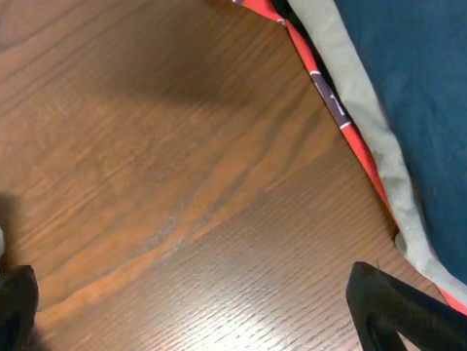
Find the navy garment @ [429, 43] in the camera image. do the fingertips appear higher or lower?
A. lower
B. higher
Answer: A
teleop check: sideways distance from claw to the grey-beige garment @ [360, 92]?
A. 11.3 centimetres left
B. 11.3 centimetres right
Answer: B
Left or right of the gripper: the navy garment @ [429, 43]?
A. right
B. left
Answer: A
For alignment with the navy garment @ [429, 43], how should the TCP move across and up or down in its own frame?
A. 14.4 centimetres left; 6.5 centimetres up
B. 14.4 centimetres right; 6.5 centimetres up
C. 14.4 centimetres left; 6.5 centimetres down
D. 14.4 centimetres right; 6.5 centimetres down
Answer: B
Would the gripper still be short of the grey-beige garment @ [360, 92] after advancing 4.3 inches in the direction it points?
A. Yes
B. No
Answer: A
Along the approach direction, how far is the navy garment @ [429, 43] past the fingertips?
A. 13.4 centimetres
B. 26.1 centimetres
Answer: A
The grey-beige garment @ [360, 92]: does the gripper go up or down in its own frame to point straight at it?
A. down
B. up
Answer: B
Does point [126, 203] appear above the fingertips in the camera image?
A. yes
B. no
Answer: A
